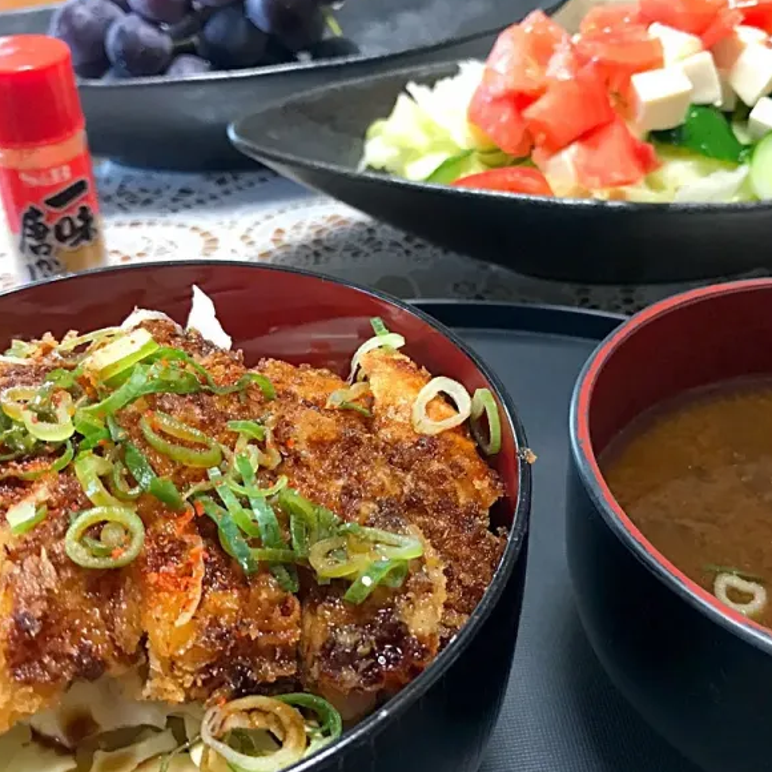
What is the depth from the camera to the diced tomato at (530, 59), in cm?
34.6
